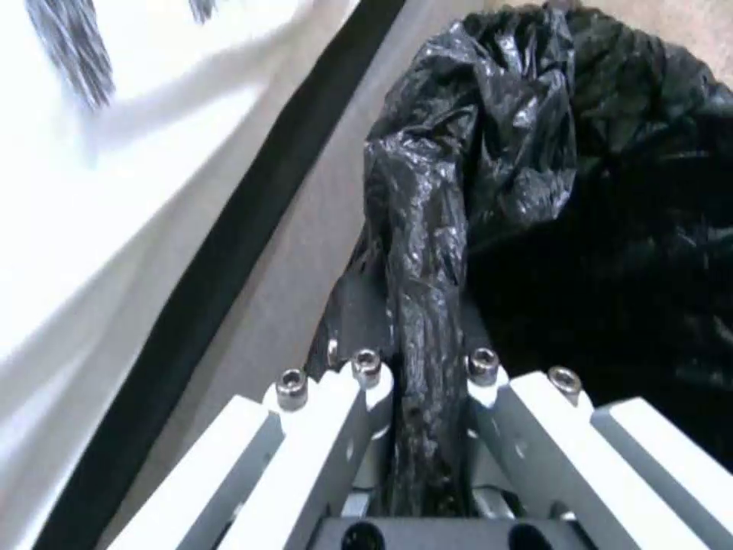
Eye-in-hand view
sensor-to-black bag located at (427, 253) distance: 10.6 centimeters.
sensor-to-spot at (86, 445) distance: 18.9 centimeters.
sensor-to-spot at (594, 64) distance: 14.8 centimeters.
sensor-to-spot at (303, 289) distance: 42.0 centimeters.
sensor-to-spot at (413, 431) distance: 9.2 centimeters.
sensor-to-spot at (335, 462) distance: 7.6 centimeters.
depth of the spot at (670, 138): 15.7 centimeters.
